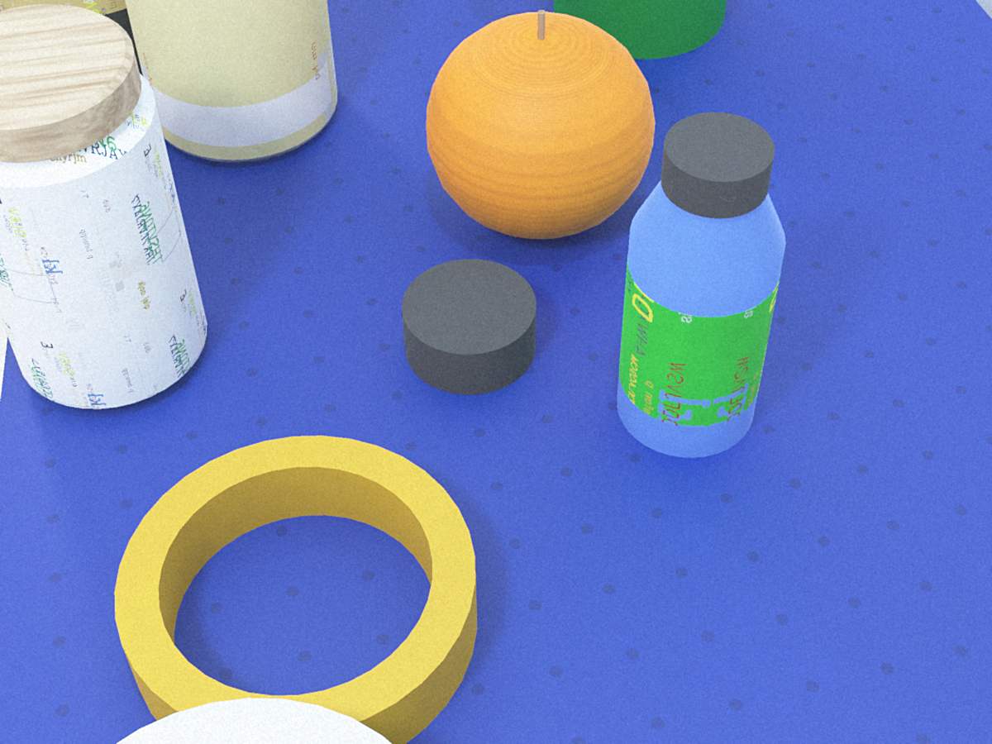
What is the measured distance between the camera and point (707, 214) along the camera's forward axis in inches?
15.18

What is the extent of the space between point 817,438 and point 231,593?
19.0cm

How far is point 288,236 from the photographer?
524 millimetres

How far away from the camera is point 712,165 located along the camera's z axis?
0.381m

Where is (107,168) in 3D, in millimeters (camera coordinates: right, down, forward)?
(-109, -57, 397)

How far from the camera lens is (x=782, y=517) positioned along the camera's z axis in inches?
17.12

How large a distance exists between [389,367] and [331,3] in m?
0.221

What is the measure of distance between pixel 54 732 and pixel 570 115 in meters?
0.247

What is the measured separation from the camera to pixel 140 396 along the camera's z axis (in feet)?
1.512

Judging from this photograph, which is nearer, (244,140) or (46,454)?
(46,454)

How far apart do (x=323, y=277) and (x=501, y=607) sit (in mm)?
153

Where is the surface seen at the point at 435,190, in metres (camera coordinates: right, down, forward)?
(-0.023, -0.069, 0.540)

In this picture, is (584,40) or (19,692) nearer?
(19,692)

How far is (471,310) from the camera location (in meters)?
0.468

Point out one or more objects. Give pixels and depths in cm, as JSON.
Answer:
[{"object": "cap", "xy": [469, 326], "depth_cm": 46.3}]

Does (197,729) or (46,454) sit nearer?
(197,729)

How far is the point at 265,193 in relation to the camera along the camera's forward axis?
54.0cm

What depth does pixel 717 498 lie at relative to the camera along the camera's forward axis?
1.443 ft
